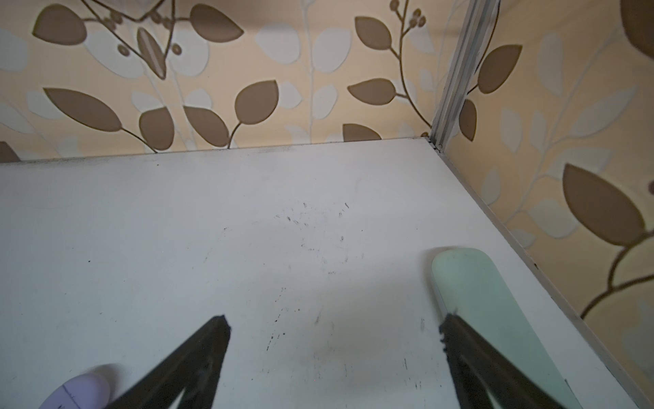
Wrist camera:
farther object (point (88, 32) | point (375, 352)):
point (88, 32)
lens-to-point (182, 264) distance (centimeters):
30.7
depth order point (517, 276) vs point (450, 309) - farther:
point (517, 276)
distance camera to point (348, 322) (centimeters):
25.7
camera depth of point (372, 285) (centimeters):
28.9
